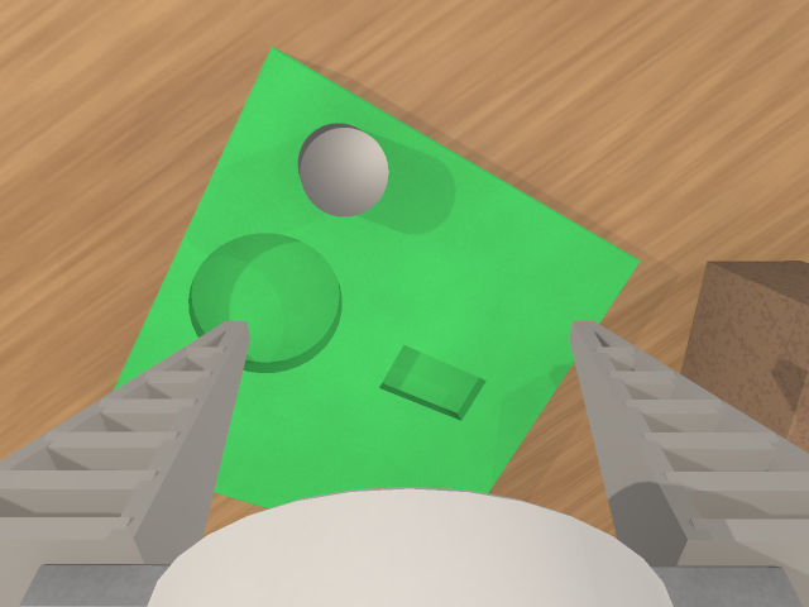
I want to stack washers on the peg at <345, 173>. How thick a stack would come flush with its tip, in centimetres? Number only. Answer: 1.5
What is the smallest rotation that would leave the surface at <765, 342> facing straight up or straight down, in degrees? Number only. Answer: 90
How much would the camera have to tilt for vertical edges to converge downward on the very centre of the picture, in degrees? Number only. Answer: 24
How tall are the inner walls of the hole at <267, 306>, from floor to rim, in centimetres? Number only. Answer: 0.8
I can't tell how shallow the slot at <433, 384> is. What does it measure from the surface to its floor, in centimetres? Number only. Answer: 0.5
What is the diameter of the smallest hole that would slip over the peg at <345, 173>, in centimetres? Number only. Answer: 2.4
